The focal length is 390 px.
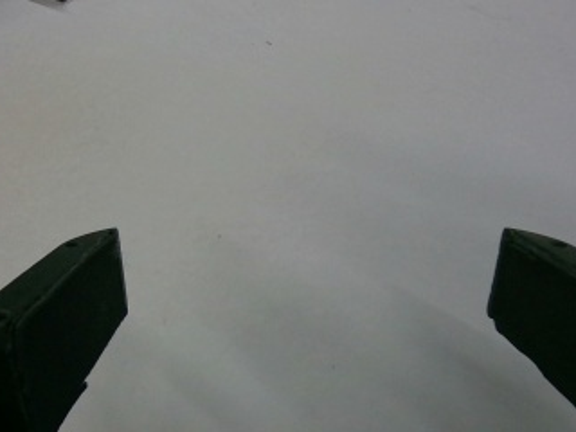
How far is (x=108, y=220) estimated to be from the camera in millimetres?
153

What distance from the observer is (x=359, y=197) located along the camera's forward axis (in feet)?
0.492

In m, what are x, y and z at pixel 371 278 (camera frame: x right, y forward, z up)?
(0.028, 0.131, -0.021)

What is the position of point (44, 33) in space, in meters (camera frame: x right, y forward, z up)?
(-0.157, 0.243, 0.118)

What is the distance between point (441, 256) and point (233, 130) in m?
0.102

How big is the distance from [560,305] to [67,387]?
0.297ft

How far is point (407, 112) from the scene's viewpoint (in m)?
0.174

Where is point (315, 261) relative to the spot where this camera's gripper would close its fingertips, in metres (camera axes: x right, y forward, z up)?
(0.006, 0.023, -0.009)

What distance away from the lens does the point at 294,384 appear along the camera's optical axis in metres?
0.114

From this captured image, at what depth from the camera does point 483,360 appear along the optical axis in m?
0.114

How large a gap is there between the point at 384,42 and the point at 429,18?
3.2cm

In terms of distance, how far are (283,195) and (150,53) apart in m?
0.132

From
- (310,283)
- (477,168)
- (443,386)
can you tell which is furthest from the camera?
(477,168)

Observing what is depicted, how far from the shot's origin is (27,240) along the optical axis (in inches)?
5.94

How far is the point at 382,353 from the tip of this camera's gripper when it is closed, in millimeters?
42

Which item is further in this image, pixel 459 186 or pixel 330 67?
pixel 330 67

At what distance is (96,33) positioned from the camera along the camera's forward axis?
0.778 ft

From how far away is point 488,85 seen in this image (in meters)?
0.179

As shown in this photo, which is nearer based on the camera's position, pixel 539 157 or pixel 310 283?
pixel 310 283

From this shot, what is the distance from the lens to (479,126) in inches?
6.52

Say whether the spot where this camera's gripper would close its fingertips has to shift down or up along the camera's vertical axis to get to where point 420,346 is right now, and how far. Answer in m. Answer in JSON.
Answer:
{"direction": "down", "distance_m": 0.032}

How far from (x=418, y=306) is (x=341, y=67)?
0.413 ft

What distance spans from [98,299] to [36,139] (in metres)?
0.147

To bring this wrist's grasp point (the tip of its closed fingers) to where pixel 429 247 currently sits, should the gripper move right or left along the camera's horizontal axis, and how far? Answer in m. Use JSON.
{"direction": "right", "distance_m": 0.044}

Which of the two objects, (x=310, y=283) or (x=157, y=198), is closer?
(x=310, y=283)

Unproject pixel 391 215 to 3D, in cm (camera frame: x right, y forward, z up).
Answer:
(3.8, 14.4, 0.0)

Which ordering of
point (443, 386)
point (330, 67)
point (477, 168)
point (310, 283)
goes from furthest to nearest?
point (330, 67)
point (477, 168)
point (310, 283)
point (443, 386)
